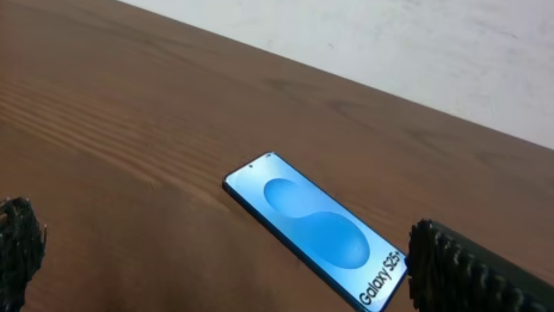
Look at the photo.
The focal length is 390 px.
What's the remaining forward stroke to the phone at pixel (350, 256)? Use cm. 14.7 cm in the pointing direction.
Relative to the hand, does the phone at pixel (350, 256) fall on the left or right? right
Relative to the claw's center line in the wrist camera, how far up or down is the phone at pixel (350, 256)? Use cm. I'd say 16.8 cm down.
